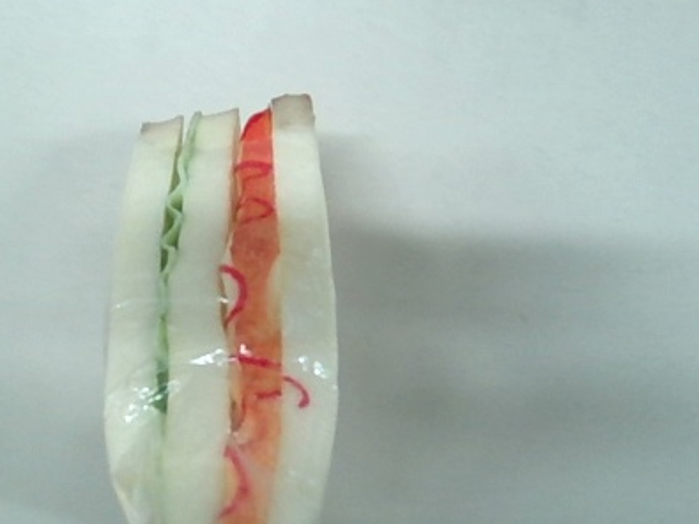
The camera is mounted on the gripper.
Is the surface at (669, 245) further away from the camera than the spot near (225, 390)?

yes

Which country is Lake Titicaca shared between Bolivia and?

Peru

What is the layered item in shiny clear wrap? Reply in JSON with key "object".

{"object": "sandwich"}

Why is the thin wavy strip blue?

The thin wavy strip is pale green, not blue.

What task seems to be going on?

It looks like a wrapped sandwich is about to be picked up or has just been put down, though no gripper is in view.

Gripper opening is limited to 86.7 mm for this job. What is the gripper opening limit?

86.7 mm

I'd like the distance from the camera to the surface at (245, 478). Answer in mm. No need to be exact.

122

